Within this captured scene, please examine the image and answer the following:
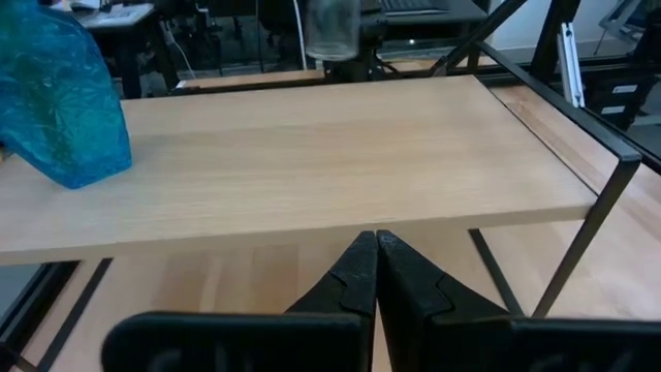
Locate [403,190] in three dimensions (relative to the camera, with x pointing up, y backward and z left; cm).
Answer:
(-0.1, -20.7, -4.3)

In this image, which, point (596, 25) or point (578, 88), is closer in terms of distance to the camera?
point (578, 88)

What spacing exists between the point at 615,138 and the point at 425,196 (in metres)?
0.105

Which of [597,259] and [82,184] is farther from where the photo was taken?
[597,259]

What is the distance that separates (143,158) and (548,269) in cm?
38.3

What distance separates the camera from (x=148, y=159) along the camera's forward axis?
0.248m

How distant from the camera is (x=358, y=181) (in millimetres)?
216

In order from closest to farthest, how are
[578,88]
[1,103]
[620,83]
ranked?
[1,103]
[578,88]
[620,83]

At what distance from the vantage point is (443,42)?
35.03 inches

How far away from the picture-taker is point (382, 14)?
0.580 metres

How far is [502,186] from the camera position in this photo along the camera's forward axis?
0.673ft

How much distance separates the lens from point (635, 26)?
2198mm

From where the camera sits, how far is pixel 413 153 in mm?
238

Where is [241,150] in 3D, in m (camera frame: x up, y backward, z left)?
(0.029, -0.251, 0.069)

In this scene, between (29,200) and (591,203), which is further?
(29,200)

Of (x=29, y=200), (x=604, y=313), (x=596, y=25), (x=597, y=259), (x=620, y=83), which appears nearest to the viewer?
(x=29, y=200)

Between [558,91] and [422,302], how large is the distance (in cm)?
73.6

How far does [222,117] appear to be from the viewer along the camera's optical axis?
296 millimetres

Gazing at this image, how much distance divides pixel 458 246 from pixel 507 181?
16.9cm

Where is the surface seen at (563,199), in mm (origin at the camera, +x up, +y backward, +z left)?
(-6, -193, -134)

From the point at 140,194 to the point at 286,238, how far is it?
4.14 inches

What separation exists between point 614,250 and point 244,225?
38.1 cm

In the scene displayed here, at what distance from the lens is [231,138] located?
0.871 ft
